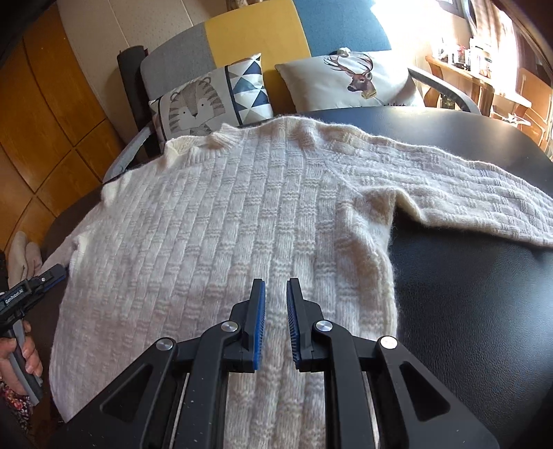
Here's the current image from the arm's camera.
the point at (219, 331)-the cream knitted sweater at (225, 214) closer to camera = the point at (219, 331)
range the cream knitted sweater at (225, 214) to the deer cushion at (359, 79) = 68 centimetres
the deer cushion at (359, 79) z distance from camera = 54 centimetres
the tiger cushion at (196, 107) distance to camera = 67 centimetres
